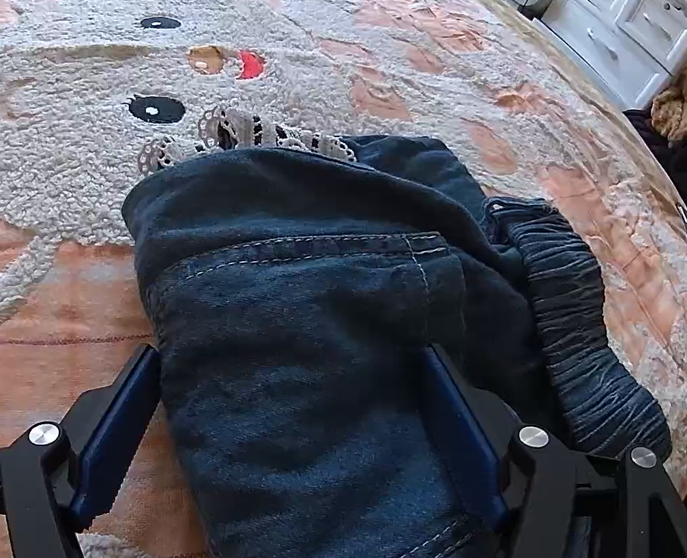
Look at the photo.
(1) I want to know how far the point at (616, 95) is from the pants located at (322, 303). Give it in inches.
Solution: Close to 58 inches.
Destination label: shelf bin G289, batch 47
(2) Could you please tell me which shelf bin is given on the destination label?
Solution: G289
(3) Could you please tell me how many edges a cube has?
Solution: A cube has twelve edges.
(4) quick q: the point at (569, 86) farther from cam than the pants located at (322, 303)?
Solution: Yes
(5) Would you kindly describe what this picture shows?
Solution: A gripper with two jaws is positioned over a folded dark blue denim garment lying on a fuzzy orange and white blanket, with white drawers in the background.
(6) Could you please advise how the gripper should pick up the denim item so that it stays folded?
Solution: Grip the folded layers together and lift slowly
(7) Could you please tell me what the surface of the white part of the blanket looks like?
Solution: Fluffy and nubby
